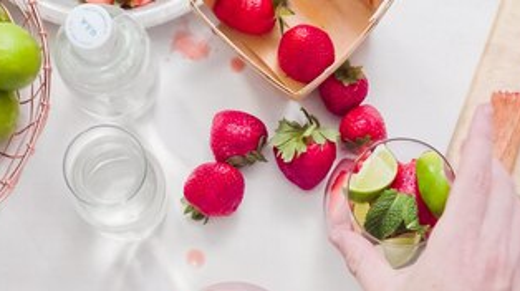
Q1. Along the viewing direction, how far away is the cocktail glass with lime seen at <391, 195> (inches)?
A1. 40.1 in.

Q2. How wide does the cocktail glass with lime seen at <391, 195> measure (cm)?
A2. 9.0 cm.

